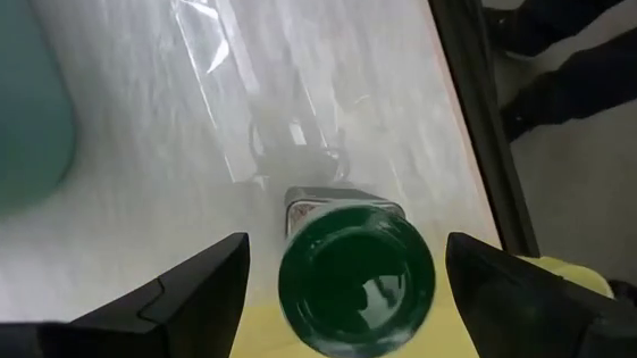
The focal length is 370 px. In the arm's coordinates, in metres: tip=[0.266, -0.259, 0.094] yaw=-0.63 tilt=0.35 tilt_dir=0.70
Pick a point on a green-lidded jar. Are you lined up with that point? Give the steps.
Green-lidded jar: pixel (357, 277)
Spot straight below the gripper: (352, 251)
Offset right in the image ≈ 0.000 m
Offset up in the image ≈ -0.005 m
Image right, in the arm's axes = (cos(yaw), sin(yaw)) = (cos(-0.63), sin(-0.63)) = (0.808, -0.589)
Image up, in the arm's axes = (-sin(yaw), cos(yaw)) = (0.589, 0.808)
Move = offset right × image right + offset up × image up = 0.000 × (0.808, -0.589) + (-0.005) × (0.589, 0.808) = (-0.003, -0.004) m
Goal = tip + move = (0.266, -0.259) + (-0.003, -0.004) = (0.263, -0.263) m
Distance to move = √((-0.003)² + (-0.004)²) = 0.005 m
Lined up (within 0.02 m)? 0.005 < 0.02, so yes
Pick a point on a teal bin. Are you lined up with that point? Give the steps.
Teal bin: pixel (3, 105)
Spot straight below the gripper: (352, 251)
Offset right in the image ≈ -0.168 m
Offset up in the image ≈ 0.062 m
Image right, in the arm's axes = (cos(yaw), sin(yaw)) = (cos(-0.63), sin(-0.63)) = (0.808, -0.589)
Image up, in the arm's axes = (-sin(yaw), cos(yaw)) = (0.589, 0.808)
Move = offset right × image right + offset up × image up = -0.168 × (0.808, -0.589) + 0.062 × (0.589, 0.808) = (-0.099, 0.149) m
Goal = tip + move = (0.266, -0.259) + (-0.099, 0.149) = (0.167, -0.110) m
Distance to move = √((-0.099)² + 0.149²) = 0.179 m
Lined up (within 0.02 m)? 0.179 ≥ 0.02, so no
